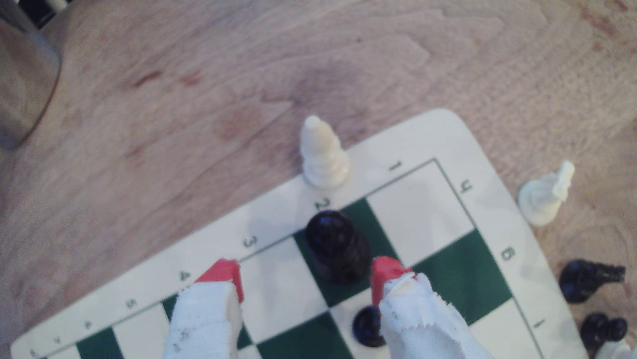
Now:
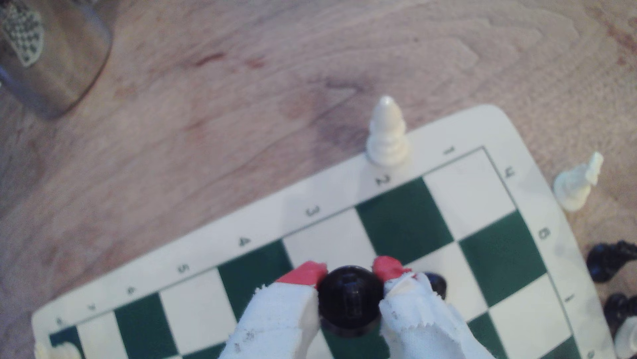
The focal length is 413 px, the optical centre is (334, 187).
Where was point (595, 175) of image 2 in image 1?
[564, 189]
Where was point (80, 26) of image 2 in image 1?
[27, 55]
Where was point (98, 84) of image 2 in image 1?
[48, 112]
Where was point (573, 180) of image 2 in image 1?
[540, 194]
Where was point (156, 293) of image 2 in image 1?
[110, 328]
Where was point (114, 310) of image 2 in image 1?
[76, 344]
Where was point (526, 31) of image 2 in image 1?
[486, 20]
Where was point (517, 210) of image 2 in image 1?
[475, 230]
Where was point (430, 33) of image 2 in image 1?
[376, 31]
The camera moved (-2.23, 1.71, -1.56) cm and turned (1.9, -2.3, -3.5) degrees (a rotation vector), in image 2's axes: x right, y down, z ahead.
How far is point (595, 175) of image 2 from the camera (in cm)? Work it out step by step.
In image 1: (564, 189)
Lens distortion: too large to triangulate
Estimated depth ~ 15.1 cm
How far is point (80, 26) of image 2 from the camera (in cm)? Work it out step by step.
In image 1: (27, 55)
Lens distortion: too large to triangulate
Estimated depth ~ 22.6 cm
